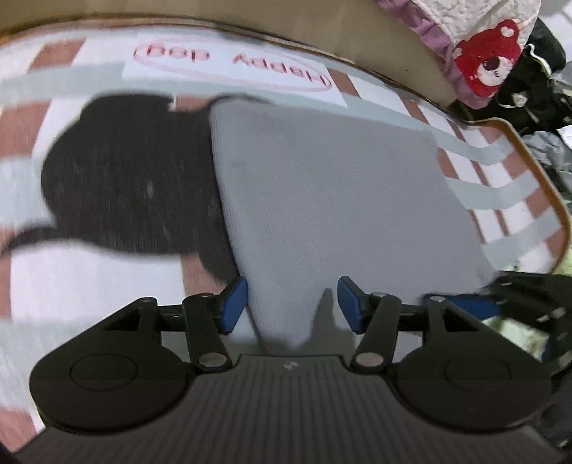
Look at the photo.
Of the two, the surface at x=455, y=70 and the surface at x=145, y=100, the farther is the surface at x=455, y=70.
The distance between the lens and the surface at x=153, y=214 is 17.6 centimetres.
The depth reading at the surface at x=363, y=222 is 22.9 centimetres.
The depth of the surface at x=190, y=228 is 18.4 centimetres.
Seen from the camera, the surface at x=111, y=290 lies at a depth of 14.3 centimetres.
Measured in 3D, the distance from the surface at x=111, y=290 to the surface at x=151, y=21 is 36.5 centimetres.
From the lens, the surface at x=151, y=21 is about 26.6 centimetres away.
